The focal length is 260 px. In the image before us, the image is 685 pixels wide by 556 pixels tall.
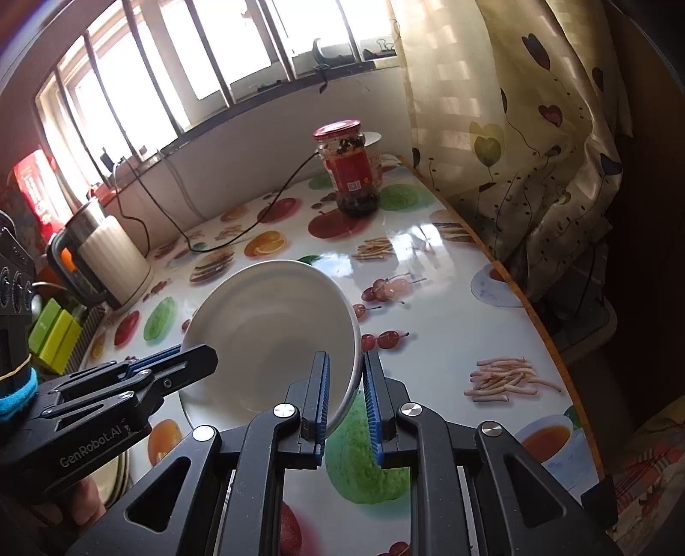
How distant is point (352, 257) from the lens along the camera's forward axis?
1.038 ft

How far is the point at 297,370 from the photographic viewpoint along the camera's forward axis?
0.151 metres

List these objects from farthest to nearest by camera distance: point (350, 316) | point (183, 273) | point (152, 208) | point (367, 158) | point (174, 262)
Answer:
point (152, 208), point (174, 262), point (183, 273), point (367, 158), point (350, 316)

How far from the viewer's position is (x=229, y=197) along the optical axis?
55.6 centimetres

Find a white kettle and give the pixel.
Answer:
(111, 261)

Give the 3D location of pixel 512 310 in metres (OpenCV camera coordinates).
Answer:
(0.154, 0.018, 0.202)

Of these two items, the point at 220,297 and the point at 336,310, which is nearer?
the point at 336,310

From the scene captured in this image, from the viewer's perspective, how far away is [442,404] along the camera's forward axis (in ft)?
0.569

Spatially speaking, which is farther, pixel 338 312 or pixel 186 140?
pixel 186 140

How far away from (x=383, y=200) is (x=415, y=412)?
36.4cm

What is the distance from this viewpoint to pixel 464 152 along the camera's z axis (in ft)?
1.178

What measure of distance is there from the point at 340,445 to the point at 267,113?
57.2 cm

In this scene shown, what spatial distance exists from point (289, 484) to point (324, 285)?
15.8 cm

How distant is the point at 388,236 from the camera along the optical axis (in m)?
0.325

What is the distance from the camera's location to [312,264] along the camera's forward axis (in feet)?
1.081

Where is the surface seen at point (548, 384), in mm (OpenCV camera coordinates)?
(161, 73, 148)

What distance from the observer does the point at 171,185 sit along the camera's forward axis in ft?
1.652

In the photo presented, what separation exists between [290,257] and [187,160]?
0.398m

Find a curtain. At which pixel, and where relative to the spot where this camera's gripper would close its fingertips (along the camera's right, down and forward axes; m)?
(535,150), offset (0.316, -0.267, 0.169)
